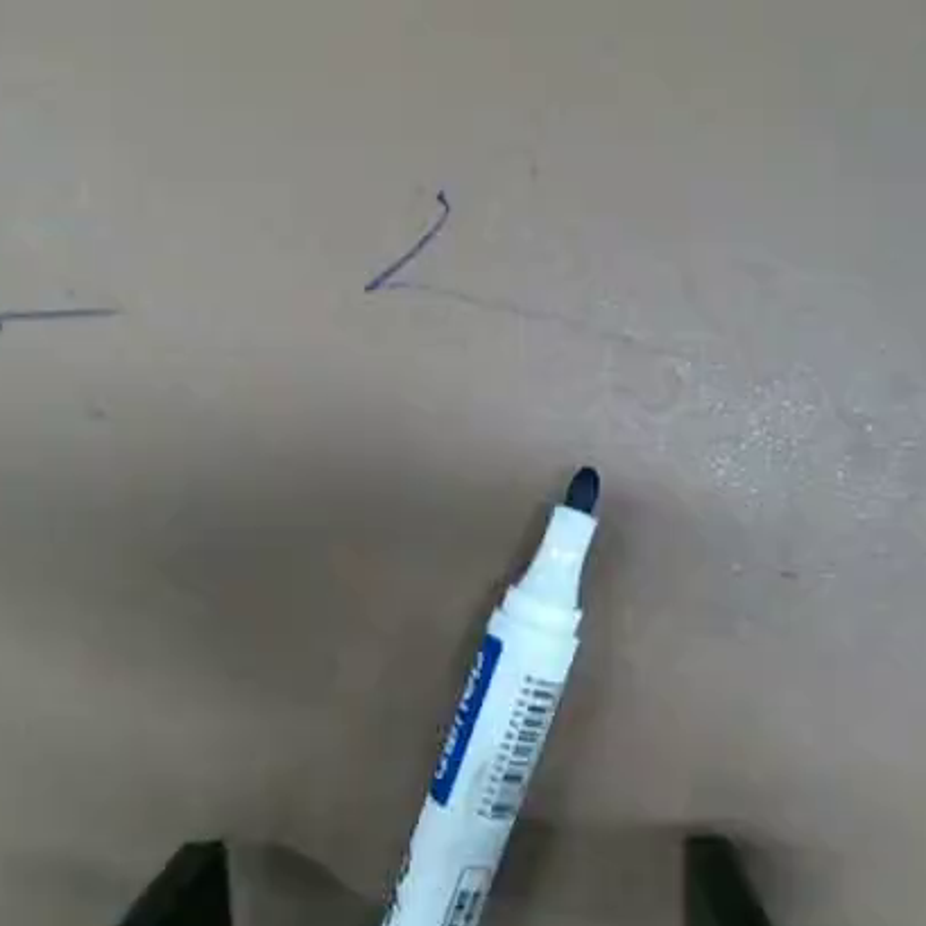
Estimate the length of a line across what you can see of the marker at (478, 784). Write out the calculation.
Physical span ≈ 1.5 cm
Edges: (435, 769), (522, 800)
Span in the image = sqrt((522 - 435)^2 + (800 - 769)^2) = 92 px
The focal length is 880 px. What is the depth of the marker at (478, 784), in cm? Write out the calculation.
Distance = focal length * physical span / span in the image = 880 * 1.5 / 92 = 14.3 cm
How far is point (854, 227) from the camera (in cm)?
14.2
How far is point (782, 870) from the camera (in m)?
0.15
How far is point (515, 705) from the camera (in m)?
0.14
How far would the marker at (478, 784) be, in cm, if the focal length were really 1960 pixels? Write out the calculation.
Distance = focal length * physical span / span in the image = 1960 * 1.5 / 92 = 32.0 cm
